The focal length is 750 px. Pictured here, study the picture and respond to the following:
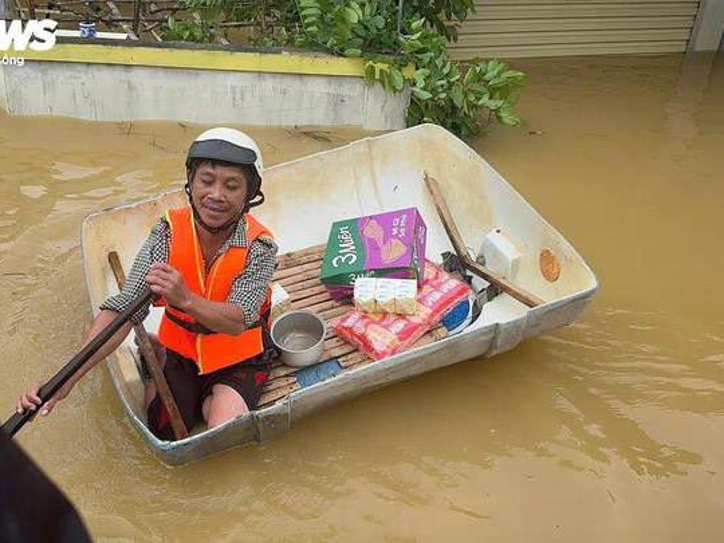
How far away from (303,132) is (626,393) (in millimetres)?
3163

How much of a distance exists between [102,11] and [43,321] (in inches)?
163

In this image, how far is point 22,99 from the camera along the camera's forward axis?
17.5ft

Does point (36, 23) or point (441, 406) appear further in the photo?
point (36, 23)

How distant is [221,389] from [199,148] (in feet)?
3.16

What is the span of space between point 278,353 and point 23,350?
124 centimetres

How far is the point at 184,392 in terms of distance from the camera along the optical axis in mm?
2915

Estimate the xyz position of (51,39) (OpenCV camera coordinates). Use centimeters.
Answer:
(-218, -163, 515)

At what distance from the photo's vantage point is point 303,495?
2989mm

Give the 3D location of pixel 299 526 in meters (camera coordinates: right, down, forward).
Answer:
(-0.24, 0.99, 2.88)

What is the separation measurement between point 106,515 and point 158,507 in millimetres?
195

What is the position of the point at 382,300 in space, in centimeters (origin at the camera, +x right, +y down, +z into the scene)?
(10, 14, 353)

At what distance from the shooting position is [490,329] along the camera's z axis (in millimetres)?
3106

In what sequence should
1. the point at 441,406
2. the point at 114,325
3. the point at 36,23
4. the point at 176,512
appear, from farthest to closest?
the point at 36,23, the point at 441,406, the point at 176,512, the point at 114,325

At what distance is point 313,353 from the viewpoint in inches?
131

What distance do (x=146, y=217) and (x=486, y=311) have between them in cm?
179

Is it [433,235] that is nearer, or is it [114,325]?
[114,325]

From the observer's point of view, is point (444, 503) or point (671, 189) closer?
point (444, 503)

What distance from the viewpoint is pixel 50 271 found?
13.2 ft

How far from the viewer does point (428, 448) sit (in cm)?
325

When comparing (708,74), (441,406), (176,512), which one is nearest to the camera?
(176,512)

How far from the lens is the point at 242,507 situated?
9.55 feet

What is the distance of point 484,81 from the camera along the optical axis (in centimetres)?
566
